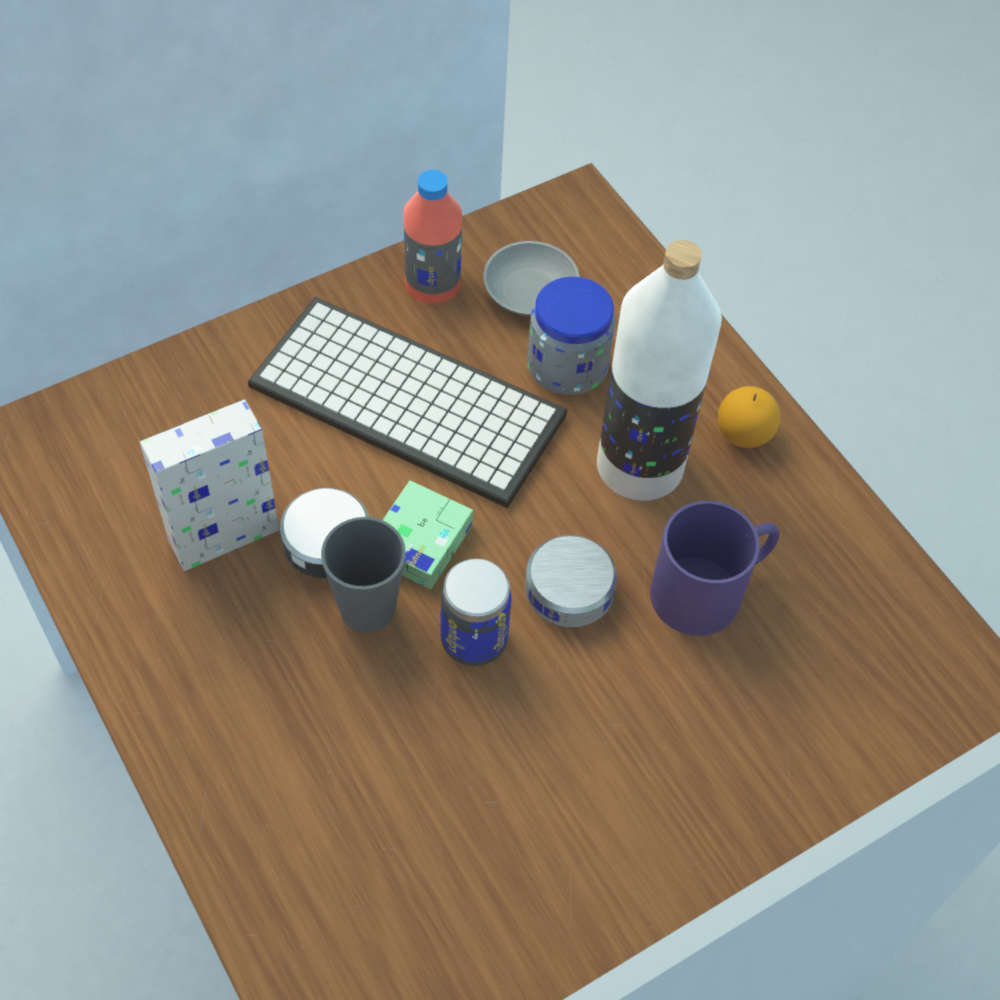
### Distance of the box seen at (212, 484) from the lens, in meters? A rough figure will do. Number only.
1.3

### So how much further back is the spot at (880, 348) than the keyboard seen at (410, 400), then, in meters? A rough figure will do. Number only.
1.3

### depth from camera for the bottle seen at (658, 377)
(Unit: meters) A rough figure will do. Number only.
1.3

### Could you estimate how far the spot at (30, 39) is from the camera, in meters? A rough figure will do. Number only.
1.4

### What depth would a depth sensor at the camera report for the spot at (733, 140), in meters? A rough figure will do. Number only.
3.1

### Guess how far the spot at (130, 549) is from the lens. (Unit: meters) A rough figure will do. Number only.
1.4

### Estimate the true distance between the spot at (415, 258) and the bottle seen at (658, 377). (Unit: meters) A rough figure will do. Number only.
0.4

